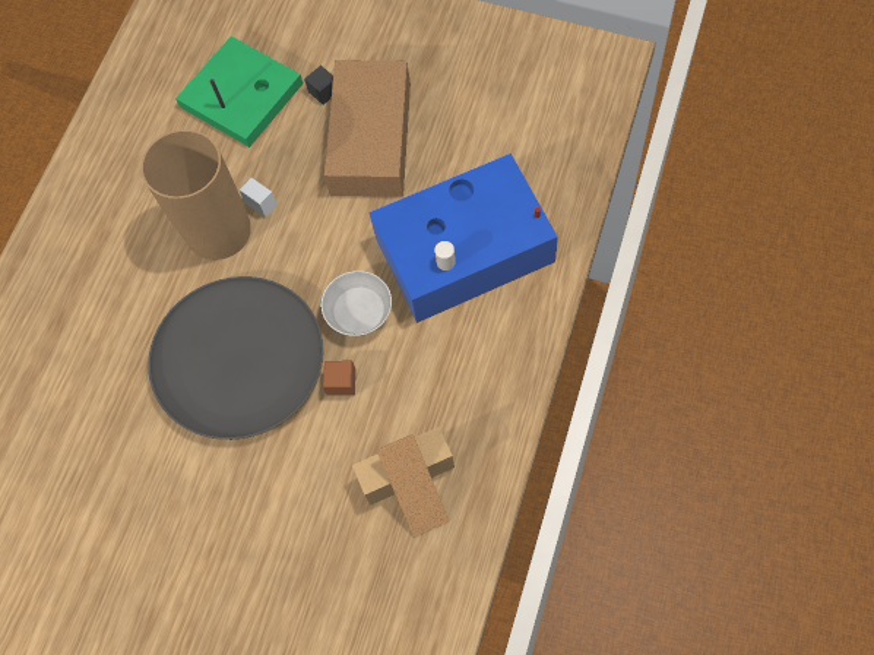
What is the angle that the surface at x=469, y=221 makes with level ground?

About 0 deg.

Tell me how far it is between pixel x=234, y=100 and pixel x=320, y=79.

About 11.9 centimetres.

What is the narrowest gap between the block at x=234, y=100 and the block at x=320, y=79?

About 1.4 centimetres.

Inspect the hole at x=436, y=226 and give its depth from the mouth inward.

About 1.5 centimetres.

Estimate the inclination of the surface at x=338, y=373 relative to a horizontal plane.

About 0 deg.

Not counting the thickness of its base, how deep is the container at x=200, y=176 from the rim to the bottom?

About 16.2 centimetres.

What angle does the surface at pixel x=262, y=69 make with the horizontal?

About 0 deg.

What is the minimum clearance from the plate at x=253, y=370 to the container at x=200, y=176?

About 3.8 centimetres.

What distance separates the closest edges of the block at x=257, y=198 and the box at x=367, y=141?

About 6.9 centimetres.

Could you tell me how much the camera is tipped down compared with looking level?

About 67 deg.

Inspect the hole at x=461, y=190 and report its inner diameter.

About 3.1 centimetres.

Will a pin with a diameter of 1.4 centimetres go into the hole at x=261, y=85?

Yes.

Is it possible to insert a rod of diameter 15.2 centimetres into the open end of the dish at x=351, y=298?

No.

